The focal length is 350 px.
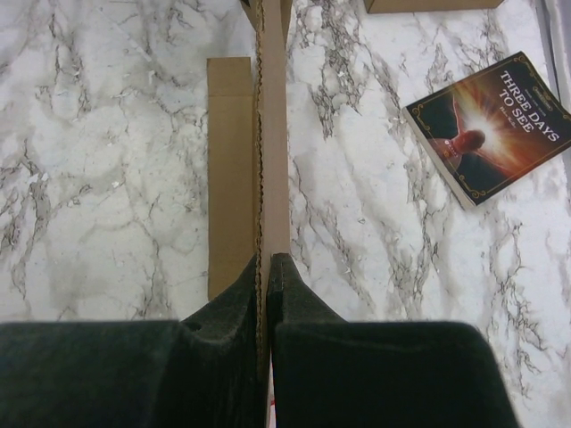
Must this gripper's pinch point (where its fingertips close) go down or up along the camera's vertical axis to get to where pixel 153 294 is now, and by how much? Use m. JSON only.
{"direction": "down", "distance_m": 0.059}

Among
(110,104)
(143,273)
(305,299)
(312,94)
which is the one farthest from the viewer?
(312,94)

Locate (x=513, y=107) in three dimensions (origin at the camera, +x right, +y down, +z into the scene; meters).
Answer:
(0.294, -0.141, 0.451)

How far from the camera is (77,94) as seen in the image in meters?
0.37

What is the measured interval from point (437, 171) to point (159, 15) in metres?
0.38

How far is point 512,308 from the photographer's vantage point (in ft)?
1.32

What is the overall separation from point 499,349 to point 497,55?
0.39 meters

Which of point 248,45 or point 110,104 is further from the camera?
point 248,45

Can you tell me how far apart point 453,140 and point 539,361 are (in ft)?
0.89

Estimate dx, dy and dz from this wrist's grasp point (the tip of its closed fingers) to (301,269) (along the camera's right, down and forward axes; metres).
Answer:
(0.022, 0.039, 0.223)

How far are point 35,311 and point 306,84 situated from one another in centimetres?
37.0

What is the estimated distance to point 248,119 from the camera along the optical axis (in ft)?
1.25

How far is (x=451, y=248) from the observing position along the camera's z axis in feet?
1.33

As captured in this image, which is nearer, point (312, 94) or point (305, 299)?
point (305, 299)

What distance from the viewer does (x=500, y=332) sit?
0.39 metres

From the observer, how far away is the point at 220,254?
35.8 centimetres

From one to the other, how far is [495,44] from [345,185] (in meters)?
0.31

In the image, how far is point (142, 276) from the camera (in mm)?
345

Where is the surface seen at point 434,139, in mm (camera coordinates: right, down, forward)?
(177, -92, 421)

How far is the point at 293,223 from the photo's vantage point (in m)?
0.38

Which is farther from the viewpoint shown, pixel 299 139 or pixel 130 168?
pixel 299 139

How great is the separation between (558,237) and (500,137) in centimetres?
14.4

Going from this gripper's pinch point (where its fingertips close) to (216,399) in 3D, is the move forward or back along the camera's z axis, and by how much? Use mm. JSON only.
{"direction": "back", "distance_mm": 101}

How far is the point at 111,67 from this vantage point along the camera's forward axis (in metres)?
0.39

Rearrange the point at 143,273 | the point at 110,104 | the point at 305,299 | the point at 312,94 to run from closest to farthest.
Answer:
the point at 305,299 → the point at 143,273 → the point at 110,104 → the point at 312,94

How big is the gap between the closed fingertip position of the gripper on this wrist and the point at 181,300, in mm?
230

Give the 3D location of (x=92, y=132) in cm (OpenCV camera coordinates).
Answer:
(-20.5, -8.8, 36.7)
